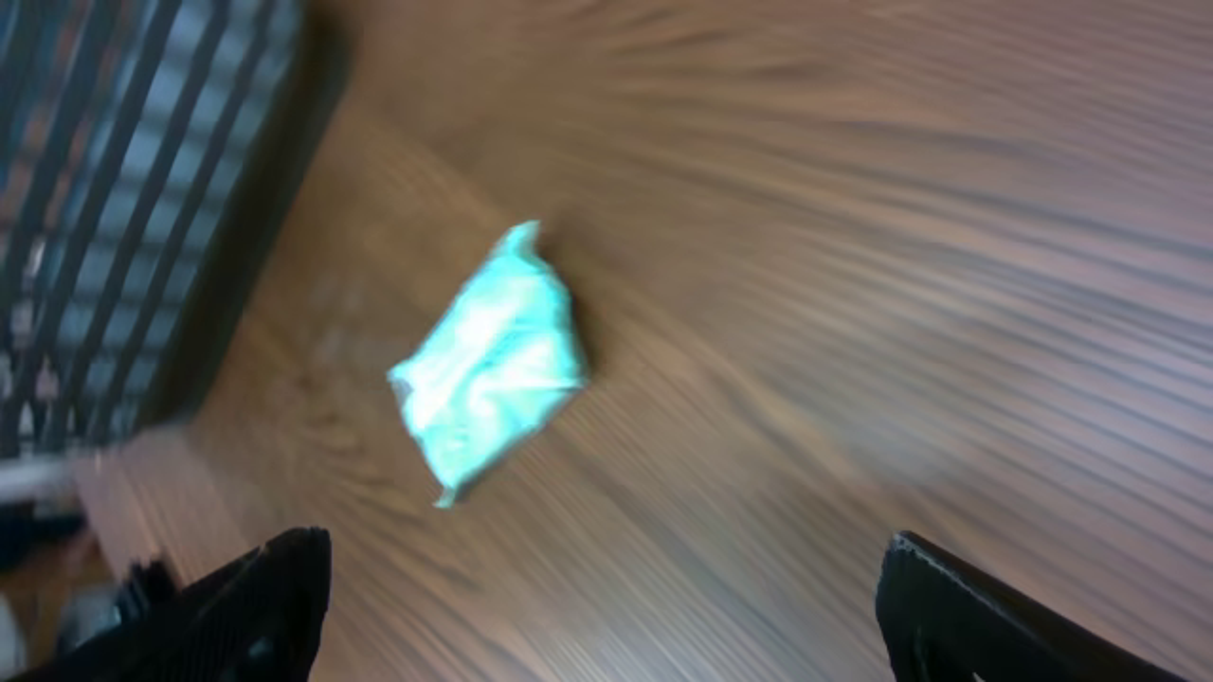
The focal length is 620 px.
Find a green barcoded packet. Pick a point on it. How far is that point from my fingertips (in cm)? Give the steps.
Where the fingertips would meet: at (599, 564), depth ≈ 9.5 cm
Green barcoded packet: at (495, 370), depth ≈ 27.5 cm
Ahead = object depth − fingertip depth = 27.5 − 9.5 = 18.0 cm
Right of the fingertips ≈ -4.7 cm
Down from the fingertips ≈ -2.1 cm
Total distance = √(ahead² + right² + down²) = √(18.0² + (-4.7)² + (-2.1)²) = 18.7 cm
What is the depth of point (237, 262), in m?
0.413
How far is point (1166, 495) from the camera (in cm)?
18.0
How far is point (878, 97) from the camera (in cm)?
23.4
